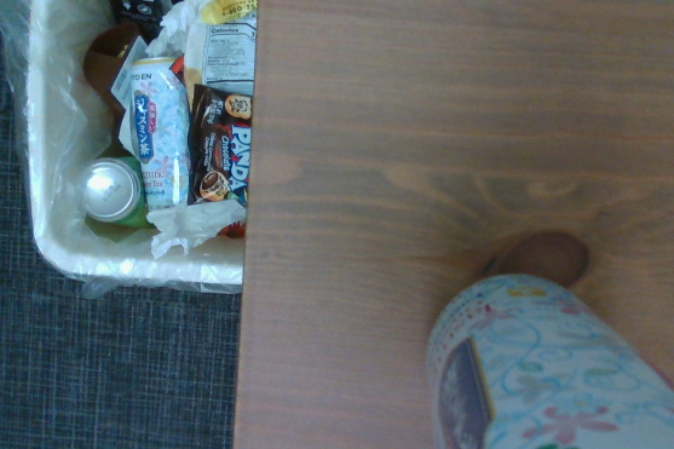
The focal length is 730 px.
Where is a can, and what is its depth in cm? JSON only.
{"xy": [160, 102], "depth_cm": 66.7}
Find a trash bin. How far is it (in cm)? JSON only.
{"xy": [52, 15], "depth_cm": 60.5}
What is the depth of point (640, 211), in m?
0.232
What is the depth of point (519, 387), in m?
0.150
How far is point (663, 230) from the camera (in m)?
0.233
